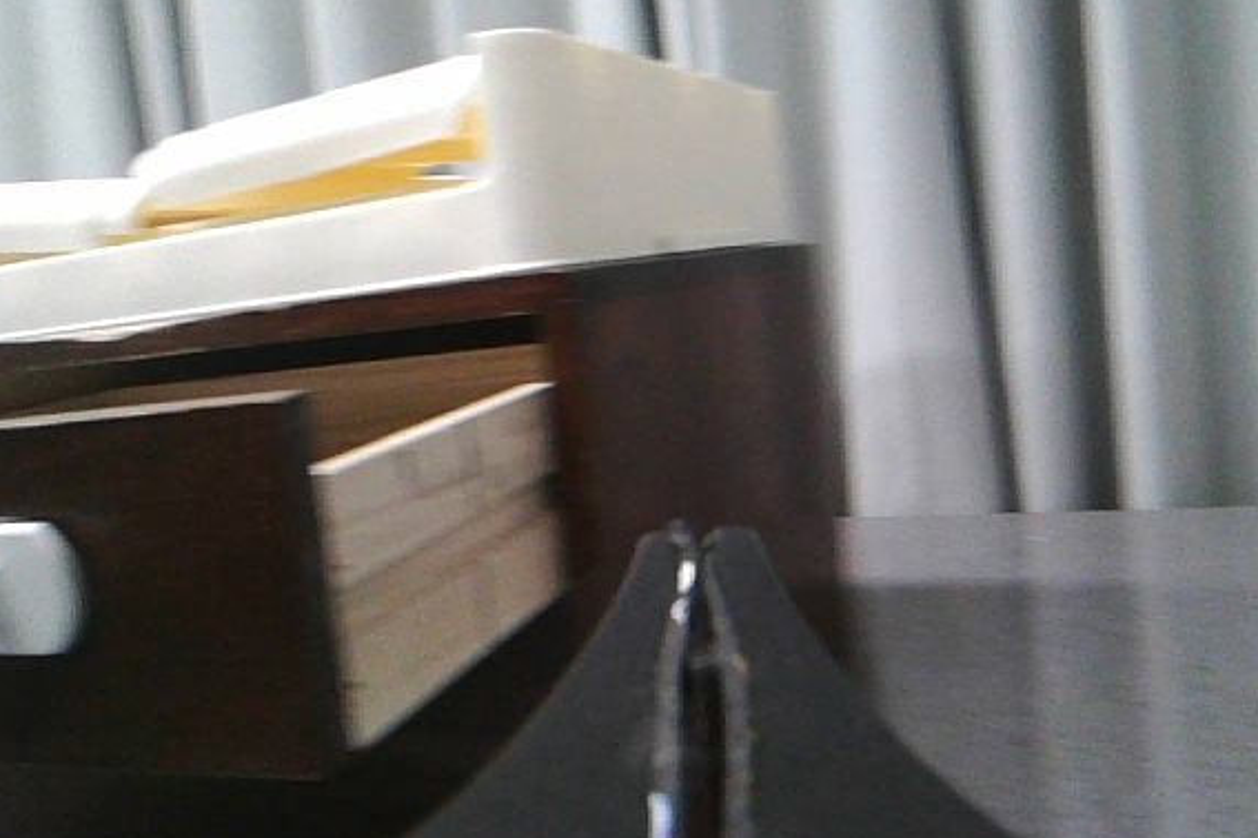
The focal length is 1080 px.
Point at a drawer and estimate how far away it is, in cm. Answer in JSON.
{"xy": [307, 544], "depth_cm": 22.2}
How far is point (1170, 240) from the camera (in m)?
0.738
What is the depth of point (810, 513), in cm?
51.0
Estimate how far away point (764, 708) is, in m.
0.078
